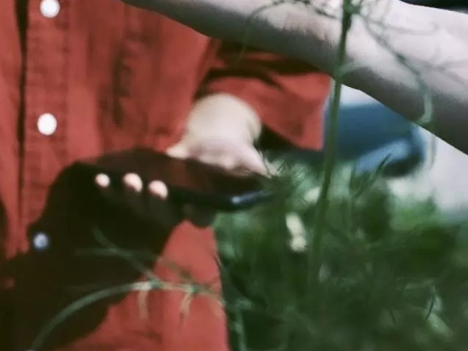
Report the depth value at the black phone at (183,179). 116.5 cm
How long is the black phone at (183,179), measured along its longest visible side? 14.5 cm
